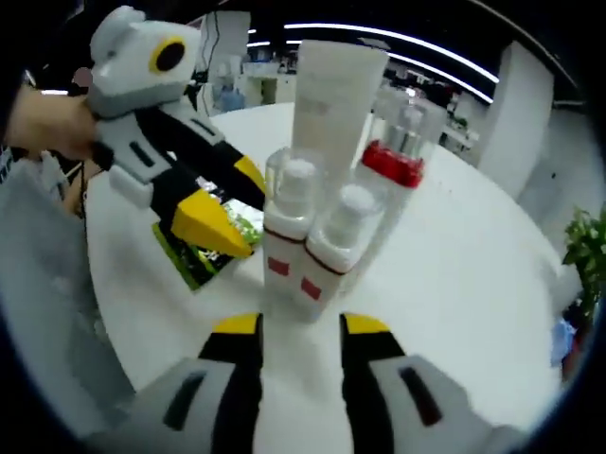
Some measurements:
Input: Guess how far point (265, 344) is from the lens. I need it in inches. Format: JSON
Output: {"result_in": 5.2}
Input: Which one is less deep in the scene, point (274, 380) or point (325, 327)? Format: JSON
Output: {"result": "point (274, 380)"}
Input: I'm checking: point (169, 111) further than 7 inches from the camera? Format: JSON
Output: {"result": false}
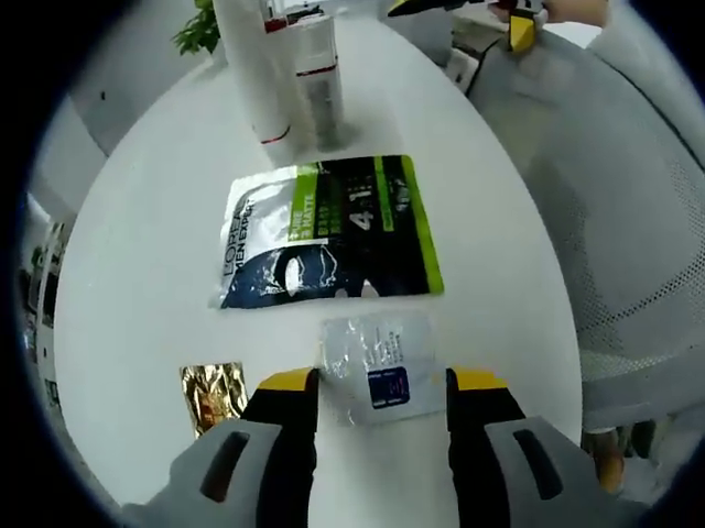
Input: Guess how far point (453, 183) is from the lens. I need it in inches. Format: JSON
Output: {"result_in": 6.8}
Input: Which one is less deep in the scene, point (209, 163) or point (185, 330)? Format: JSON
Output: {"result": "point (185, 330)"}
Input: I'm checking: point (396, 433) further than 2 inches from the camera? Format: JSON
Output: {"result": true}
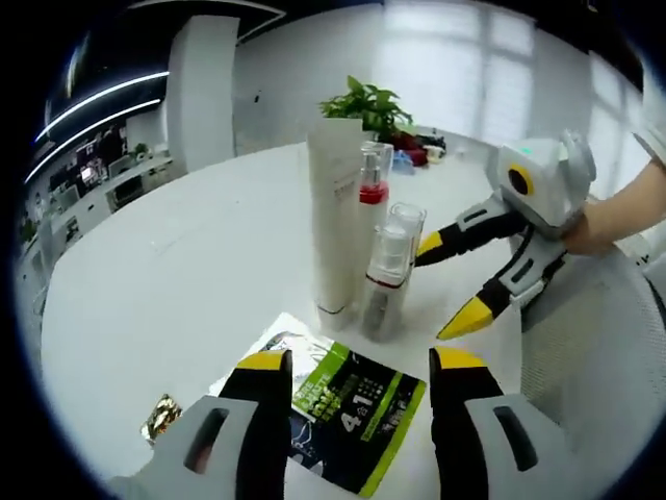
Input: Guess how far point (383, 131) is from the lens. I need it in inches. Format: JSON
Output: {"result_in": 33.5}
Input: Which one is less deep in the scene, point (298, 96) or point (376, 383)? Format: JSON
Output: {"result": "point (376, 383)"}
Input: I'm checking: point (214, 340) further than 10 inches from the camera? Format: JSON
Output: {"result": false}
